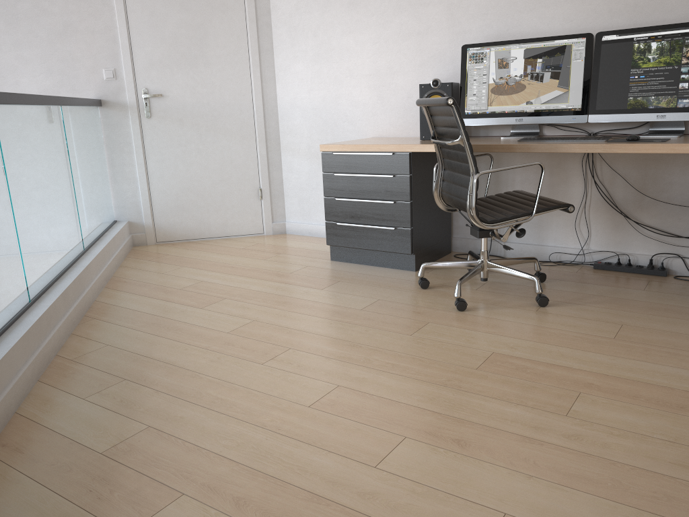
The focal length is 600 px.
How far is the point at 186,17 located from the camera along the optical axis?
429 cm

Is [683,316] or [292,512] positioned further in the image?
[683,316]

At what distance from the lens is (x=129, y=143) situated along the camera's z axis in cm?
442

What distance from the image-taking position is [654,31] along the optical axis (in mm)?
2945

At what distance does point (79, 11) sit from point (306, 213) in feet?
6.97

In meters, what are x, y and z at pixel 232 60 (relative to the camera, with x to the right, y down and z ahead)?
(-0.83, -1.46, 4.41)

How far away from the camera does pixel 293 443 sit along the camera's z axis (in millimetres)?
1801

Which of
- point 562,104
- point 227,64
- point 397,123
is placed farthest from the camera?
point 227,64

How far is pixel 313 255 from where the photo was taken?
4.05m

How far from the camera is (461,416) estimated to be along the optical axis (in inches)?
75.2

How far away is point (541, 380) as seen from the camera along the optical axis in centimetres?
212

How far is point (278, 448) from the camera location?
1.78 m

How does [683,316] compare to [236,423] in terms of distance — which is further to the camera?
[683,316]

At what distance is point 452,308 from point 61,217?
2104mm

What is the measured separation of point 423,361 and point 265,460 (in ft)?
2.71

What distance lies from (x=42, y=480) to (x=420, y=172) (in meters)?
2.47

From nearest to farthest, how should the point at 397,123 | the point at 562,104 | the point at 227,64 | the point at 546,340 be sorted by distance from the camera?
the point at 546,340 → the point at 562,104 → the point at 397,123 → the point at 227,64

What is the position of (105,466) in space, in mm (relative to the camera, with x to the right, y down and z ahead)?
(-694, 604, 1731)

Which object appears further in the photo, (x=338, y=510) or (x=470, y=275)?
(x=470, y=275)

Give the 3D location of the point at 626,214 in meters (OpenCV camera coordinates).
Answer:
(1.57, -0.25, 3.32)

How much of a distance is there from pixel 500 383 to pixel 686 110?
5.85 feet

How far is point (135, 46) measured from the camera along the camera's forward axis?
427cm

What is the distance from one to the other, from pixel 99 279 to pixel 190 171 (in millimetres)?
1383
